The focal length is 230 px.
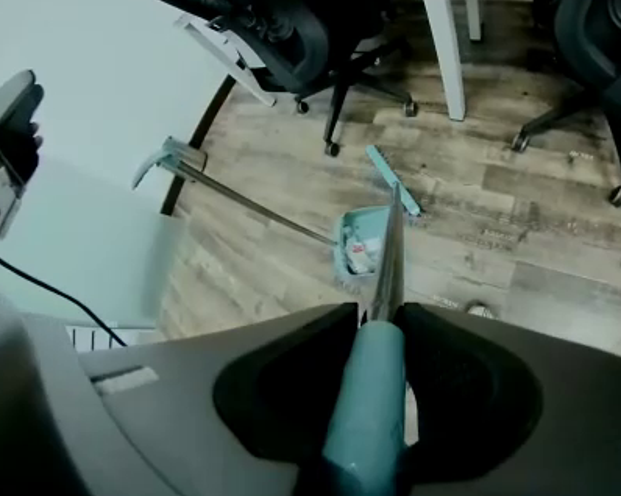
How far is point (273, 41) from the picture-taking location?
53.6 cm

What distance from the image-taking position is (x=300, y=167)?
3.600 ft

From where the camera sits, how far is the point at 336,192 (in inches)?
37.68

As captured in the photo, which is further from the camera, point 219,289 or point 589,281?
point 219,289

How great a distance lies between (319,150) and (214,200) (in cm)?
79.7

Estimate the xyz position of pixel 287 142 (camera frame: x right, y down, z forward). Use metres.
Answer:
(-0.140, -0.542, 1.182)

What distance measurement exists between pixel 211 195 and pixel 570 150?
1849 mm

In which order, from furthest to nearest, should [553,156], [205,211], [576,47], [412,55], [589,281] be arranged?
[205,211], [412,55], [553,156], [589,281], [576,47]

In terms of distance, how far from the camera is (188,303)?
153.1 centimetres

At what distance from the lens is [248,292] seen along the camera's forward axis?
119.1 cm

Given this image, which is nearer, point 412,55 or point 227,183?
point 412,55

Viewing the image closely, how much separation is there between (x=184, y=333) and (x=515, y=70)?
2252mm

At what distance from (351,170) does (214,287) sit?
3.238 ft

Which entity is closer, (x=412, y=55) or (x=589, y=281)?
(x=589, y=281)

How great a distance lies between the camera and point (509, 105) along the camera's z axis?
53.9 cm

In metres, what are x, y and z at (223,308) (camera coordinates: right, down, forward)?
(-0.457, 0.320, 1.298)

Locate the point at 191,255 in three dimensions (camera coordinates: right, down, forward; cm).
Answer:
(-77.6, 6.6, 157.1)

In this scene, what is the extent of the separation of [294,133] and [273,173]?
0.24m

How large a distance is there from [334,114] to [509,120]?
2.308 ft

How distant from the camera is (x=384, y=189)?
827 mm

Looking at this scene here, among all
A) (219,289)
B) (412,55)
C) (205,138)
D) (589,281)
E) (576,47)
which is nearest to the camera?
(576,47)

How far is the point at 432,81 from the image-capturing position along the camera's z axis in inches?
28.70

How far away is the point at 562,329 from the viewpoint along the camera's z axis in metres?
0.44
